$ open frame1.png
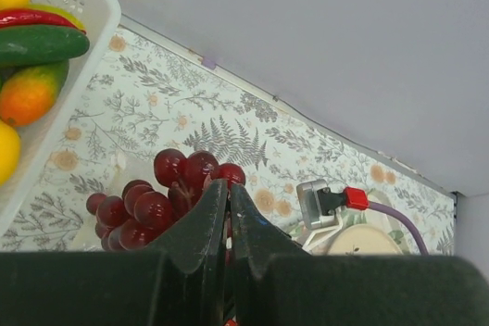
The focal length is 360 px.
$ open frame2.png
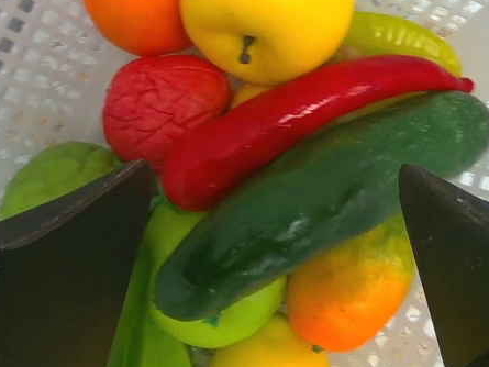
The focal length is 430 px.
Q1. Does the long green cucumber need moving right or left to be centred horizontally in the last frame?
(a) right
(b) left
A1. b

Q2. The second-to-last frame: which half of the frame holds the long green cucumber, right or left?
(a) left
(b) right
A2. a

